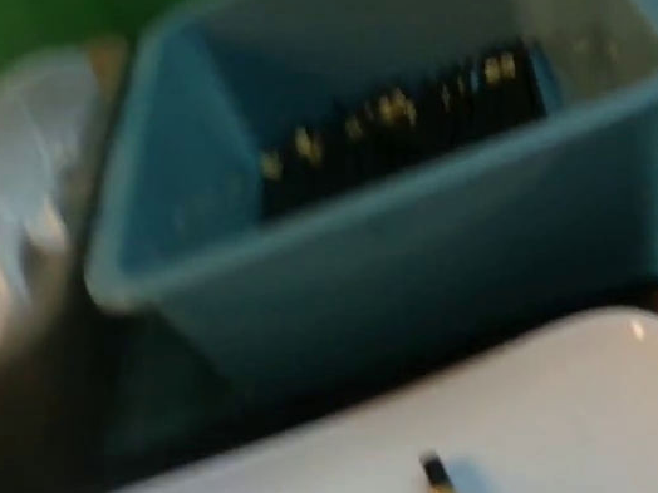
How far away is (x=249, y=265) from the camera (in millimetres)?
395

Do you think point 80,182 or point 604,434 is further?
point 80,182

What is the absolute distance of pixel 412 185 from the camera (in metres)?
0.385

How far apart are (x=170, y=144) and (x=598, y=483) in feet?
0.907

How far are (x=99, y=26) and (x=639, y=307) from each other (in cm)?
39.5

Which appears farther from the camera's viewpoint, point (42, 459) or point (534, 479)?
point (42, 459)

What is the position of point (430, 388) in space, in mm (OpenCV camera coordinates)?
(36, 50, 401)

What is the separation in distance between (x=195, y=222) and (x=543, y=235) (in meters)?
0.174

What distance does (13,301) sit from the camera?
0.438m

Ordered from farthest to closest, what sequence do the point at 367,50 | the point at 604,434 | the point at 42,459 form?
1. the point at 367,50
2. the point at 42,459
3. the point at 604,434

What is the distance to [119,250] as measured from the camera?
43.2 cm

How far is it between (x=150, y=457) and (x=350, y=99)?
280 mm

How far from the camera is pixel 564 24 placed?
585 mm

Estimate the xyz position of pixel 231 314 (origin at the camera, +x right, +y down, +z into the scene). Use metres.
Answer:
(-0.035, 0.025, 0.413)

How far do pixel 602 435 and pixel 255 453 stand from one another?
0.403 feet

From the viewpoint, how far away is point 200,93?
0.625m

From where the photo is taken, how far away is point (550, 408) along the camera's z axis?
37.7cm

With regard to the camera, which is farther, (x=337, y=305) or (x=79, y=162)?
(x=79, y=162)

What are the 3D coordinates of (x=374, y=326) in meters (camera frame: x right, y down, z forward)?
(0.017, 0.030, 0.427)

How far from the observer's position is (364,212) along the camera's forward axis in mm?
386

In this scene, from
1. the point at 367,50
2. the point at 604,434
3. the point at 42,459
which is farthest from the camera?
the point at 367,50

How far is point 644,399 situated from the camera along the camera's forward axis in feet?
1.183

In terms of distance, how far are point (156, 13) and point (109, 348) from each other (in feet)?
0.803
